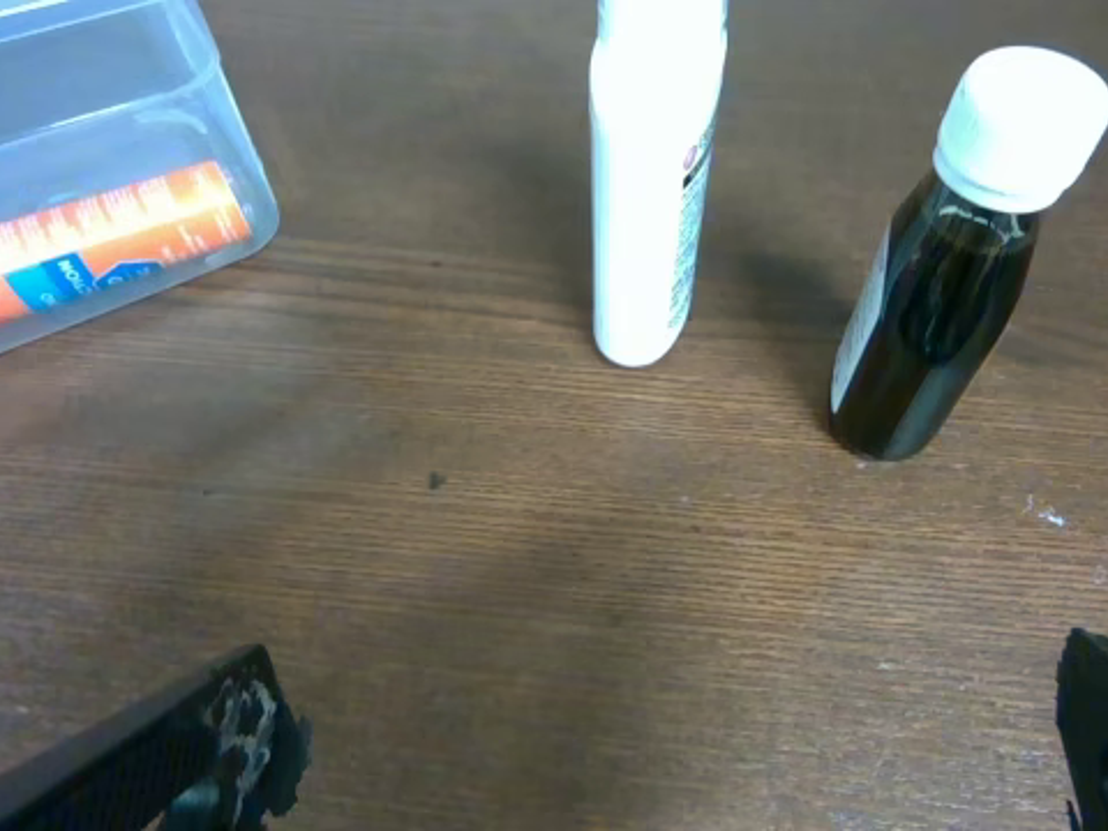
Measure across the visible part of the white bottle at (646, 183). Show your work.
True size ~ 2.9 cm
Edges: (594, 183), (707, 183)
Apparent size = 707 - 594 = 113 px
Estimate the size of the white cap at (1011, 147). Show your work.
True size ~ 3.5 cm
Edges: (982, 206), (1058, 53)
Apparent size = sqrt((1058 - 982)**2 + (206 - 53)**2) = 171 px
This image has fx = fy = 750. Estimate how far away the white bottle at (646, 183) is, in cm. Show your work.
Depth = focal length * true size / apparent size = 750 * 2.9 / 113 = 19.2 cm
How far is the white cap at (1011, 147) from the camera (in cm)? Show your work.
Depth = focal length * true size / apparent size = 750 * 3.5 / 171 = 15.4 cm
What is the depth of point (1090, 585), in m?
0.211
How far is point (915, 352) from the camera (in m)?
0.190
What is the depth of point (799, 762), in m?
0.183
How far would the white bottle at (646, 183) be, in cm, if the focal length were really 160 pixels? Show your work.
Depth = focal length * true size / apparent size = 160 * 2.9 / 113 = 4.1 cm
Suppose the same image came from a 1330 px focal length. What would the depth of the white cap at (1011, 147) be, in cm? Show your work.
Depth = focal length * true size / apparent size = 1330 * 3.5 / 171 = 27.2 cm
